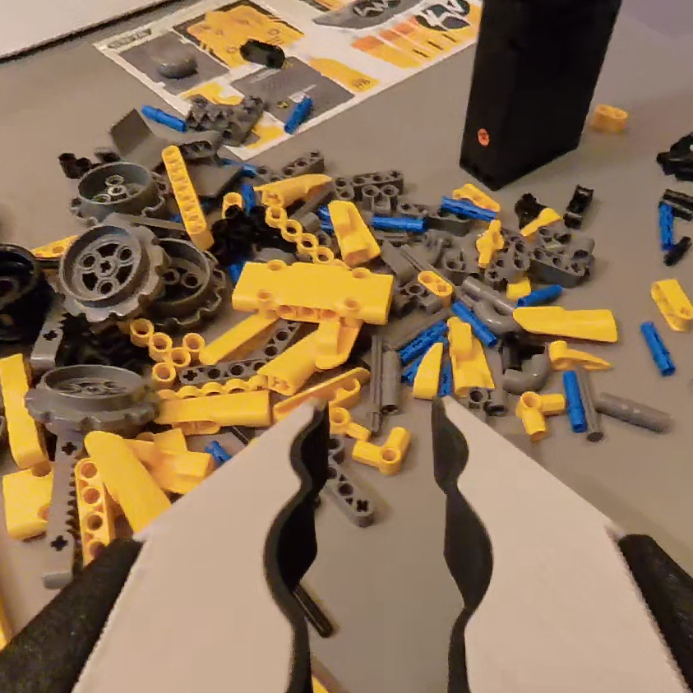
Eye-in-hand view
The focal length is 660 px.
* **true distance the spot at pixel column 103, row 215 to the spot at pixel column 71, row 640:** 9 in
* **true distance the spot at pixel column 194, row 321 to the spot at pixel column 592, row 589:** 8 in
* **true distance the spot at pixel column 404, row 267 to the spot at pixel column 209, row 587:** 8 in
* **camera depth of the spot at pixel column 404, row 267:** 11 in
